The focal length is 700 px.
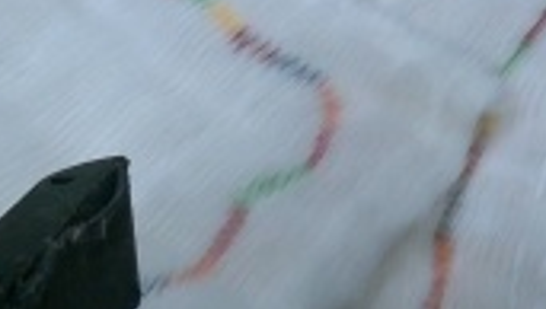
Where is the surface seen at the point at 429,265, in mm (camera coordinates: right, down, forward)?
(33, 24, 143)

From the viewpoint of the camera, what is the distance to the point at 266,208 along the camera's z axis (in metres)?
0.156

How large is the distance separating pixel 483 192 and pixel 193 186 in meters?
0.066

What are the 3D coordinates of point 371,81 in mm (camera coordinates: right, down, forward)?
(24, -17, 168)

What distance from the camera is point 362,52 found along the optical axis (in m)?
0.173

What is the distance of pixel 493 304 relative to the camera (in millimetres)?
137

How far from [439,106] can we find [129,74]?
0.078 m

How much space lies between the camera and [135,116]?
0.175m

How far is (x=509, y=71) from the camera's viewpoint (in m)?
0.162

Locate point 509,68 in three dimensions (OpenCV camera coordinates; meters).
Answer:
(0.056, -0.020, 0.163)

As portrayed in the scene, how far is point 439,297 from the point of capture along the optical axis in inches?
5.50

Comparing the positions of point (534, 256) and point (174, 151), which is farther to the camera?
point (174, 151)

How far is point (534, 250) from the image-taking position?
0.141 m

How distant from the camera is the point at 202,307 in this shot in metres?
0.127

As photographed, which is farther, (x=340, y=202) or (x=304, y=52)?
(x=304, y=52)

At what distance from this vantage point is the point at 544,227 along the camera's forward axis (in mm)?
143

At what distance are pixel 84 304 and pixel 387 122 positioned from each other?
0.095 metres

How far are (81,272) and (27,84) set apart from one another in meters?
0.113

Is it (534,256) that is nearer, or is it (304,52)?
(534,256)

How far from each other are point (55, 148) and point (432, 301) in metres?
0.098
